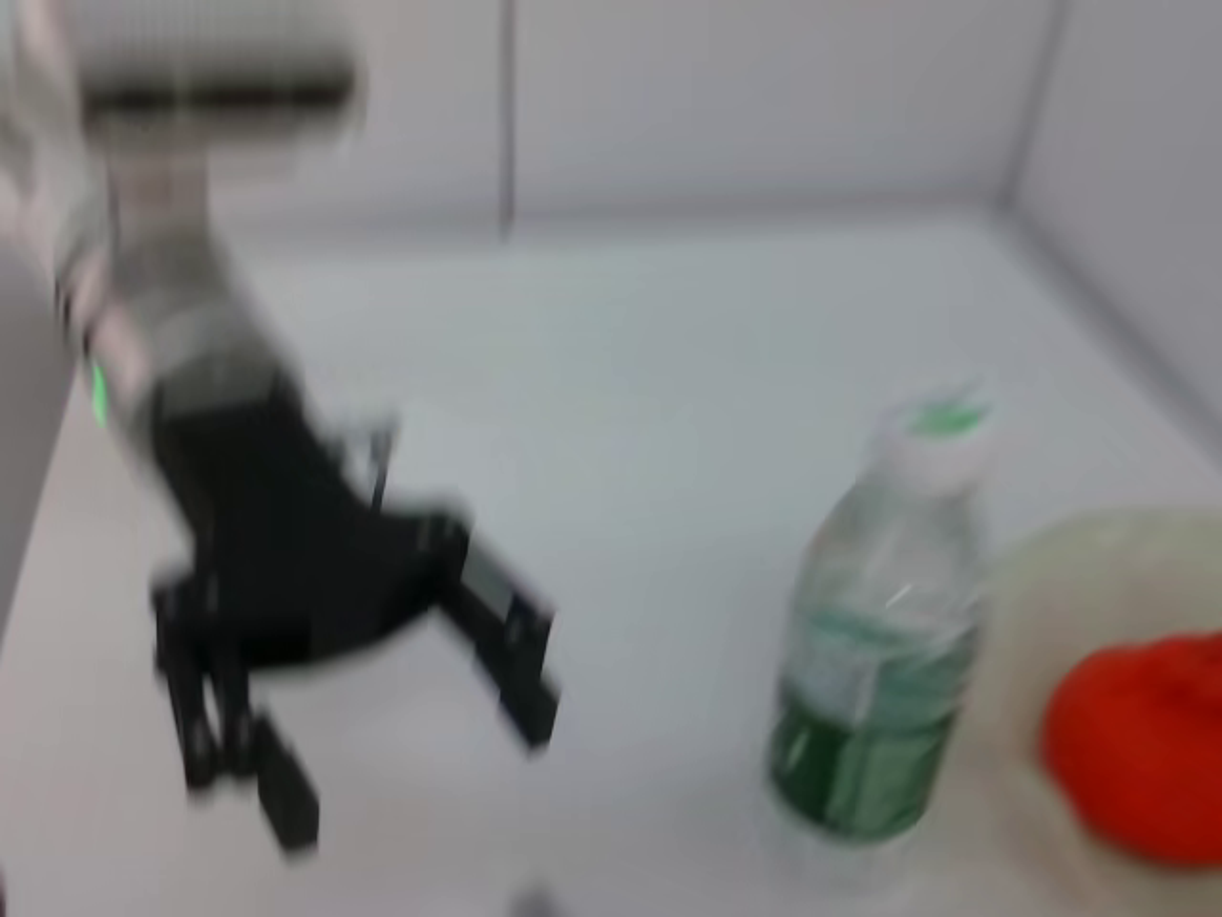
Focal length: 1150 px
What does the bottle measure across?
56 millimeters.
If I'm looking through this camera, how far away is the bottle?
340 millimeters.
